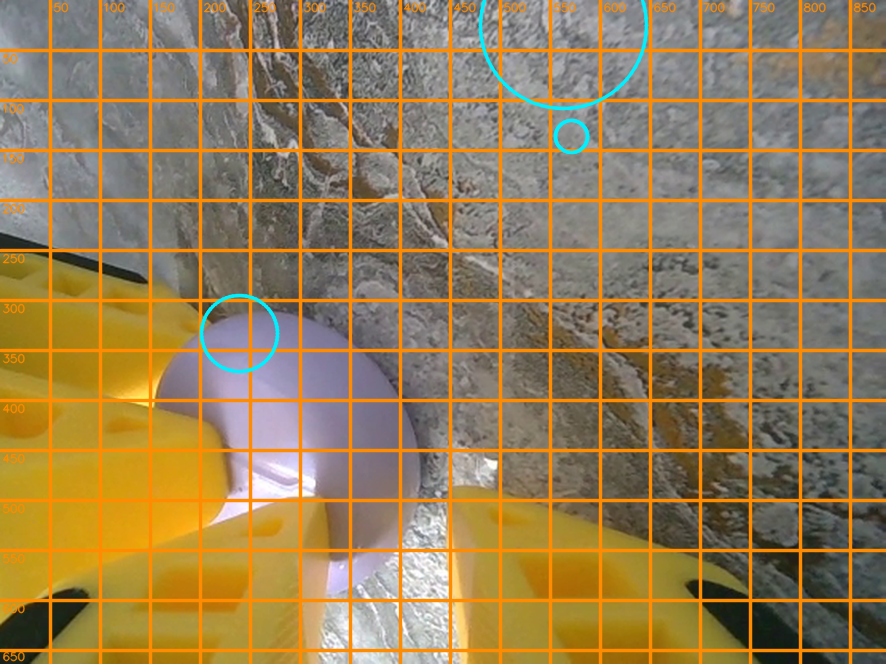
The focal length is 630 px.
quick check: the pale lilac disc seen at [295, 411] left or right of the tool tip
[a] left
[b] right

a

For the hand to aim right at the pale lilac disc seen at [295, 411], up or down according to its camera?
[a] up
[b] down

a

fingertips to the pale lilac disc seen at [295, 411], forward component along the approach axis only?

8 millimeters

